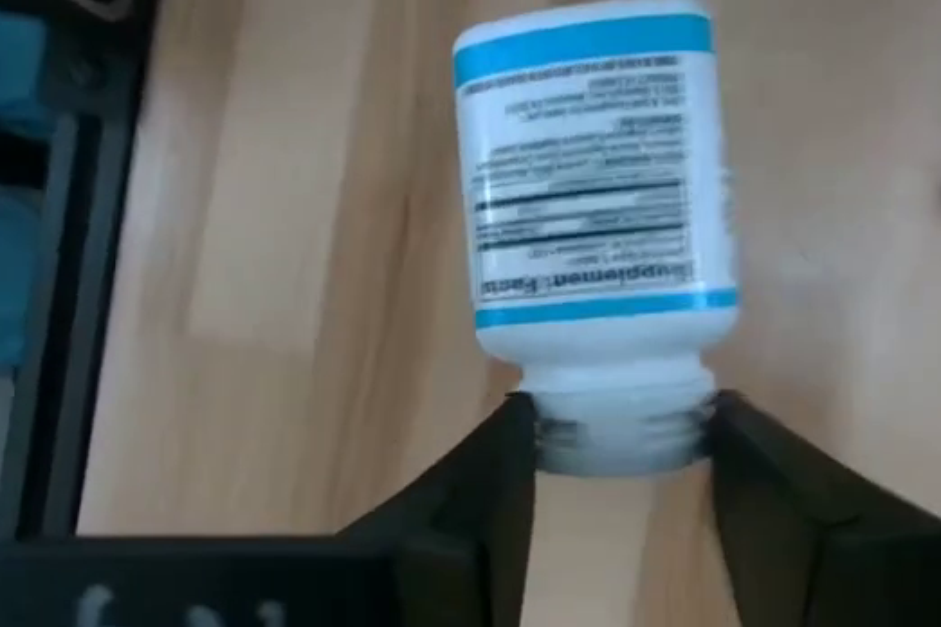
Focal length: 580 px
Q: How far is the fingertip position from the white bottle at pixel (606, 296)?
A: The fingertips are 1.0 inches from the white bottle at pixel (606, 296).
